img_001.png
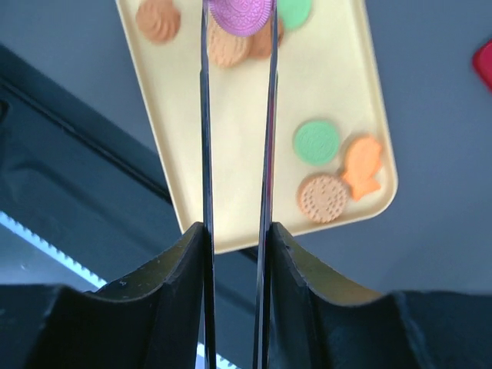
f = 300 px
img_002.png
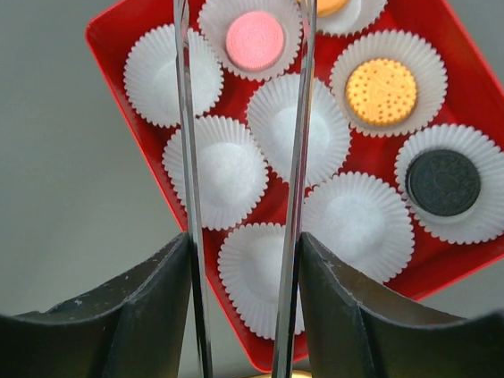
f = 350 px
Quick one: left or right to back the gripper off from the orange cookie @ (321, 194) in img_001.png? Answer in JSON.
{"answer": "left"}
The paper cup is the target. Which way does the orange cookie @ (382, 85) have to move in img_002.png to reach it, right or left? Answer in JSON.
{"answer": "left"}
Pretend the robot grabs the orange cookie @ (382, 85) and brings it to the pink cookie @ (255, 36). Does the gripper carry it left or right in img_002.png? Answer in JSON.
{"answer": "left"}
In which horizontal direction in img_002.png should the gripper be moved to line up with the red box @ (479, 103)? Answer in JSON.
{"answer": "right"}
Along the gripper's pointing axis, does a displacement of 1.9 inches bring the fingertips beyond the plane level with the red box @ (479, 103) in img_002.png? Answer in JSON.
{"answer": false}
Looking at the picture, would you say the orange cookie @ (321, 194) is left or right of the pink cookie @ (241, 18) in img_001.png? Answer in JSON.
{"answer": "right"}
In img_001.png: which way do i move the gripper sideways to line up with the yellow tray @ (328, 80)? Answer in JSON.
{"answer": "right"}
